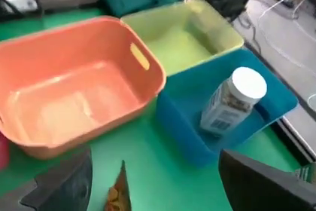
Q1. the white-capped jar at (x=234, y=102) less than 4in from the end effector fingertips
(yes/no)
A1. No.

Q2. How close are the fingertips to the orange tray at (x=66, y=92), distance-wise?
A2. ~28cm.

